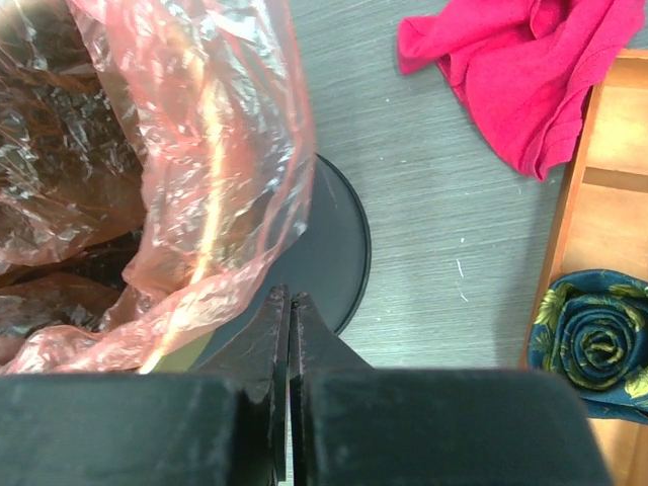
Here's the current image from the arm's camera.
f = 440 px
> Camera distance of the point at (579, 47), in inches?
13.3 in.
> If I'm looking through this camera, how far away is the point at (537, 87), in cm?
35.9 cm.
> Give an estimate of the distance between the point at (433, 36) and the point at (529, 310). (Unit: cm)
24.5 cm.
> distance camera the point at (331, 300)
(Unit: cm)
42.1 cm.
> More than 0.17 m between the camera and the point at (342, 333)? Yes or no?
Yes.
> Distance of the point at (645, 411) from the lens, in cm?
30.3 cm.
